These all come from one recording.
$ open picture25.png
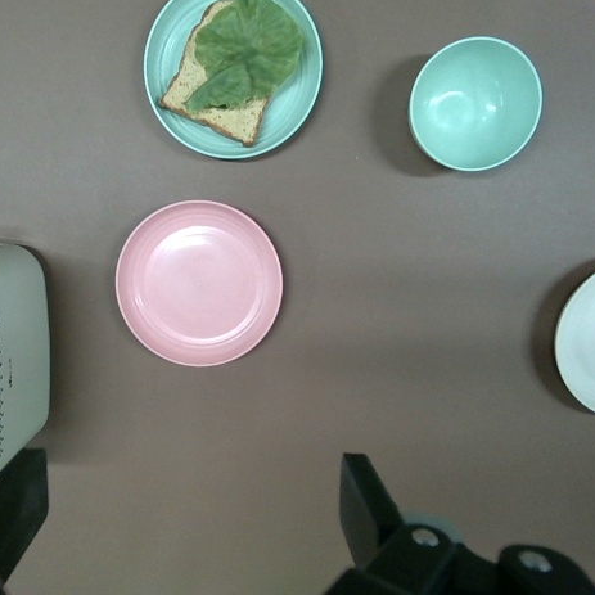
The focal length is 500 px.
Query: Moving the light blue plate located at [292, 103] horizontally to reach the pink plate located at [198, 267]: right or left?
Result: left
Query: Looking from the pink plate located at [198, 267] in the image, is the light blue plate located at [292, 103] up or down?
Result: up
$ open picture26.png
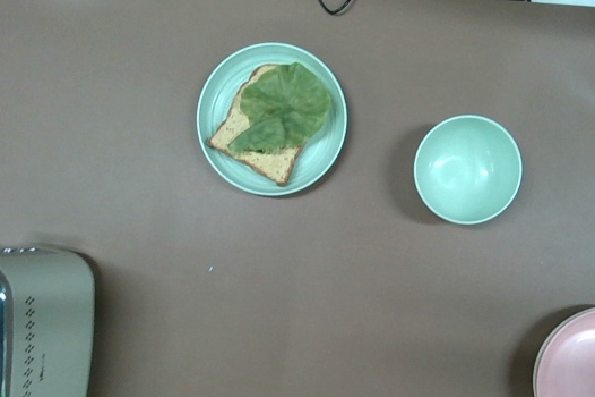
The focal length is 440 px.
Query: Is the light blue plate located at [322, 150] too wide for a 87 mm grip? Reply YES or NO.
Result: YES
